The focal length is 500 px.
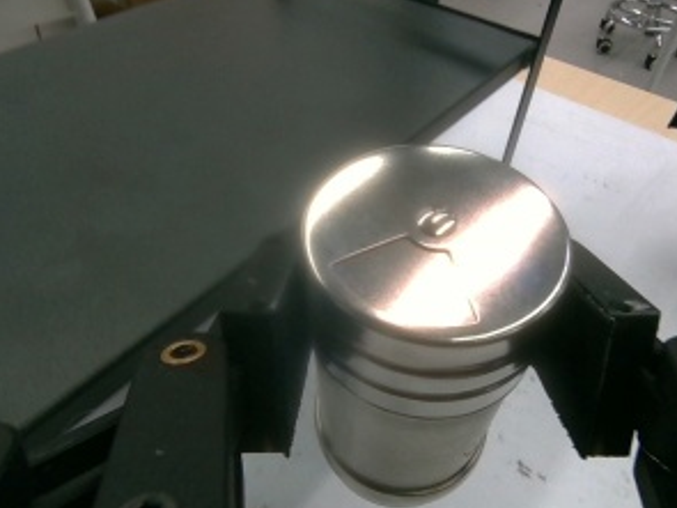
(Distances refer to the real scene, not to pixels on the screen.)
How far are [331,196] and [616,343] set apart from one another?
44 mm

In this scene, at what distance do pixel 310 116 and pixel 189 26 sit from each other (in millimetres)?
115

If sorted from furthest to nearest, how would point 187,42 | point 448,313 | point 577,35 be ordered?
point 577,35, point 187,42, point 448,313

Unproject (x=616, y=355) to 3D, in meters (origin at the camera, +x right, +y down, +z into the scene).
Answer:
(0.039, 0.014, 0.067)

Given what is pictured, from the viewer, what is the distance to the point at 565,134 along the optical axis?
470 millimetres

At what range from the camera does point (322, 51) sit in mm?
266

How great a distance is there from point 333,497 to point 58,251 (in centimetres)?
17.7

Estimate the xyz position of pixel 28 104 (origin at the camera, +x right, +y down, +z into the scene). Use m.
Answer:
(-0.138, -0.067, 0.229)

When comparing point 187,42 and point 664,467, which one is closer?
point 664,467

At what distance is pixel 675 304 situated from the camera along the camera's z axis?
1.095 ft

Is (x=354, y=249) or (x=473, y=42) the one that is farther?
(x=473, y=42)

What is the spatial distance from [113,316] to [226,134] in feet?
0.312

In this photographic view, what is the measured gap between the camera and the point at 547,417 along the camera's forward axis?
11.07 inches

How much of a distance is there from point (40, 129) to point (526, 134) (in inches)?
15.91

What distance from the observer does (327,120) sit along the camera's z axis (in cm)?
22.2

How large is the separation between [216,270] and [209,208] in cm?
3.1

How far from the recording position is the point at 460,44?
10.75 inches

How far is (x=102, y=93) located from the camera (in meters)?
0.236

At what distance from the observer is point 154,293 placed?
0.518ft

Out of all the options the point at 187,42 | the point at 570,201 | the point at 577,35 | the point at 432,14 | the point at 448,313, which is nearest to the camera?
the point at 448,313

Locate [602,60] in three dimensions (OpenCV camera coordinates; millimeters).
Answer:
(1087, -795, 1972)

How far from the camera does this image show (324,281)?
61mm
